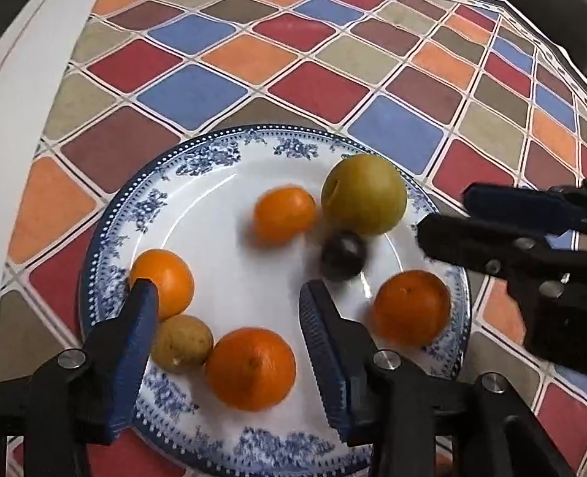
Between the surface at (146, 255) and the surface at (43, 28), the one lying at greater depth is the surface at (43, 28).
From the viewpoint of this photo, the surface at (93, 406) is 67 mm away.
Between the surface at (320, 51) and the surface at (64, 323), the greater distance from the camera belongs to the surface at (320, 51).
